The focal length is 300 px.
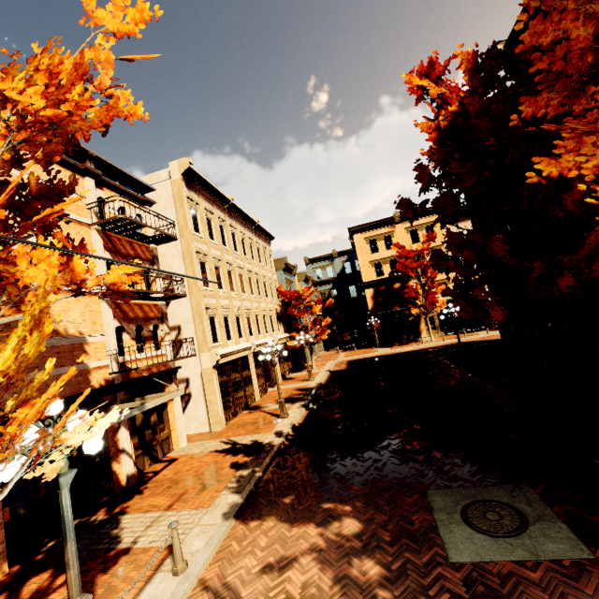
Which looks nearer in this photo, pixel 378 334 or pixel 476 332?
pixel 476 332

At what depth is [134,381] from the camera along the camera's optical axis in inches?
432

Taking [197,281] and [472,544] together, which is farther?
[197,281]

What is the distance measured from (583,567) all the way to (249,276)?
68.1 ft

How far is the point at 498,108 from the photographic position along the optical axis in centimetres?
771

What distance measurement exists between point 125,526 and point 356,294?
43.8 m

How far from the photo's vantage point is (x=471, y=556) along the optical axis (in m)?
4.88

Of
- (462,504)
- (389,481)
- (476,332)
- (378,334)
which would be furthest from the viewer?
(378,334)

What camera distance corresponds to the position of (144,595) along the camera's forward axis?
5.22m

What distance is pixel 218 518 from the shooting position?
711 cm

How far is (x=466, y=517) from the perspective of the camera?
227 inches

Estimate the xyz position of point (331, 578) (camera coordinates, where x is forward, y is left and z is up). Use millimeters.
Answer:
(4984, -537, -4649)

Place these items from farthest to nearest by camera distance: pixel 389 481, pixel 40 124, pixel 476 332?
pixel 476 332, pixel 389 481, pixel 40 124

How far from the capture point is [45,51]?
12.6 feet

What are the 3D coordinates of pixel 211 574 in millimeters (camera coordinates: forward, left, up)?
(5602, 1654, -5138)

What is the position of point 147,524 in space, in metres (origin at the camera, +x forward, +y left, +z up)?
(7.43, 3.77, -5.58)

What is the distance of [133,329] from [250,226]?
1517 cm

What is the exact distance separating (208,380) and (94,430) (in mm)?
10513

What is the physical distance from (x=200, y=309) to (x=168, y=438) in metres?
5.83

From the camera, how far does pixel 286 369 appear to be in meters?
27.1

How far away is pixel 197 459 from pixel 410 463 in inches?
302

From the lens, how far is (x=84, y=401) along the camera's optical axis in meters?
9.20

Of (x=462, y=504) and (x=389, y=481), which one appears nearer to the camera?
(x=462, y=504)
